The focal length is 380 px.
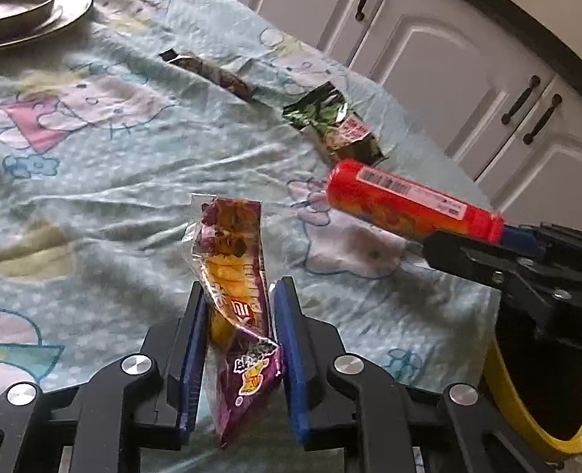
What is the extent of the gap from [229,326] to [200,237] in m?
0.04

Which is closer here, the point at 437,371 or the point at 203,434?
the point at 203,434

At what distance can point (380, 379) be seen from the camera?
0.08m

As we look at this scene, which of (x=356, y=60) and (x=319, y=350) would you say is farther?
(x=356, y=60)

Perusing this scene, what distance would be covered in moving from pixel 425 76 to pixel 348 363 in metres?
0.80

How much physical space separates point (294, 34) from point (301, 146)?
0.76 m

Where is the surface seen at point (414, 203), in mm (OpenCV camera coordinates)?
(60, -15, 176)

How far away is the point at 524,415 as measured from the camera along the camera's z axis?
0.25 m

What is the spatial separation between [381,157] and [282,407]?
0.19 meters

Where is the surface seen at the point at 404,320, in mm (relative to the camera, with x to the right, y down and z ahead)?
(61, 45, 192)

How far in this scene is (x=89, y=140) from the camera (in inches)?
6.94

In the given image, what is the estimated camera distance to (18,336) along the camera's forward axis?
4.21 inches

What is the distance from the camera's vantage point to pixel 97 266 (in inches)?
5.40

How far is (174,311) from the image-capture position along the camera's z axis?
14.2cm

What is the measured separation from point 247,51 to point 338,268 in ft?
0.75

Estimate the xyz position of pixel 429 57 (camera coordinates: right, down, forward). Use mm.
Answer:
(307, -369, 705)

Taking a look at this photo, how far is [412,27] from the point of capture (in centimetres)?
69.1

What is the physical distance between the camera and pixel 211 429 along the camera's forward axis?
0.384 ft

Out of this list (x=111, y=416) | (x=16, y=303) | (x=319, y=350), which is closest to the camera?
(x=111, y=416)

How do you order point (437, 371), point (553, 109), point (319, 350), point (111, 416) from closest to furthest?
1. point (111, 416)
2. point (319, 350)
3. point (437, 371)
4. point (553, 109)

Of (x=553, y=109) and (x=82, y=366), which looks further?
(x=553, y=109)

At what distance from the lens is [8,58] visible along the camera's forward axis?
17.9 centimetres
